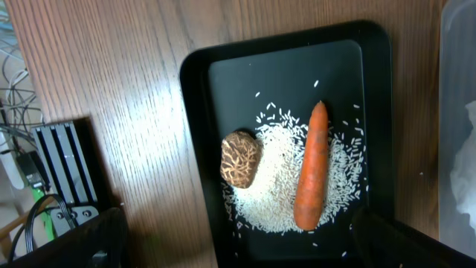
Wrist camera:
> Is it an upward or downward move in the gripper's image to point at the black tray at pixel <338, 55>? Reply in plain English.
Should be up.
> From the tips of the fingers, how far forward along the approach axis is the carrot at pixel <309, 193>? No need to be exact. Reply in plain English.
Roughly 0.13 m.
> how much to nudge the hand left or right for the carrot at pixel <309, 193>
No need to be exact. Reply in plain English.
Roughly 0.07 m right.
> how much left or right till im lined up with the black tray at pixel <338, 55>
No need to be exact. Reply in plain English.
That's 0.10 m right.
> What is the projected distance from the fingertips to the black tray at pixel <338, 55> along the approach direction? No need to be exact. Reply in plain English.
Around 0.18 m to go.
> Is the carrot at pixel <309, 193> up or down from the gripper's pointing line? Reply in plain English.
The gripper should go down.
